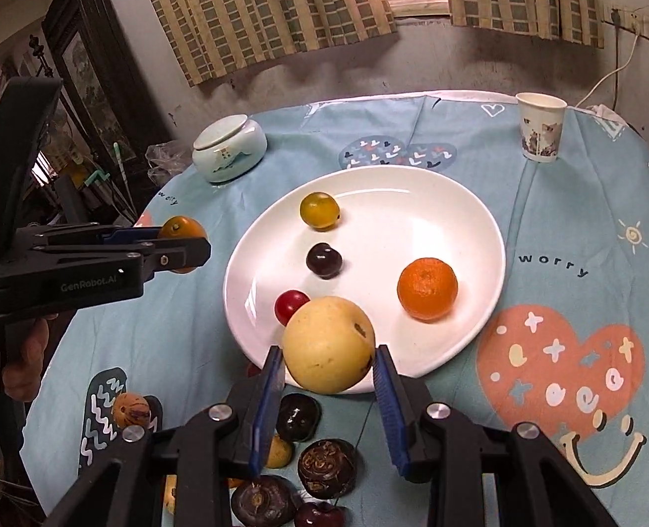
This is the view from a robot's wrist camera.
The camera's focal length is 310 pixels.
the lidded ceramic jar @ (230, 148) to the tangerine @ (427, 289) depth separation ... 24.8 centimeters
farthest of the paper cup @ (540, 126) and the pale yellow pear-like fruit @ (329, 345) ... the paper cup
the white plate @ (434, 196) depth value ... 29.4 centimeters
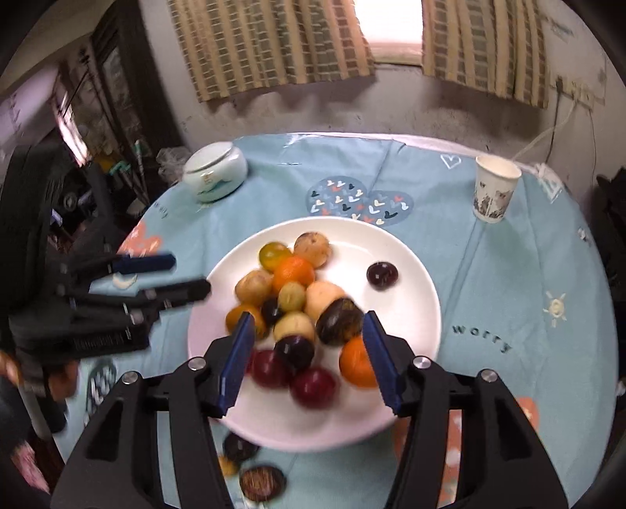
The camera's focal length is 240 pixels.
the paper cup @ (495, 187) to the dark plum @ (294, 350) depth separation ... 6.0 centimeters
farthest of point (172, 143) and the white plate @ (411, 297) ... point (172, 143)
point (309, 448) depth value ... 13.7 centimeters
